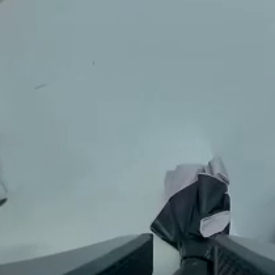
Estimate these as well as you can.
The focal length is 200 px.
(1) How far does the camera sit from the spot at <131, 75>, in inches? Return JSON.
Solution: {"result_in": 18.4}
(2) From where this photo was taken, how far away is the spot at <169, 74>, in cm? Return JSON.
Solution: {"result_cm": 44.6}
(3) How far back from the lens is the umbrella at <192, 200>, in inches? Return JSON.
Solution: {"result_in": 8.6}
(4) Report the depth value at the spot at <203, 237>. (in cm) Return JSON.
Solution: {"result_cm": 18.2}
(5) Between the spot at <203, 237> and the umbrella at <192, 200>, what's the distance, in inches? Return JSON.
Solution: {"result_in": 1.8}
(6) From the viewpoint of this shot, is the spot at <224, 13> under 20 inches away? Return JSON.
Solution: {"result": true}
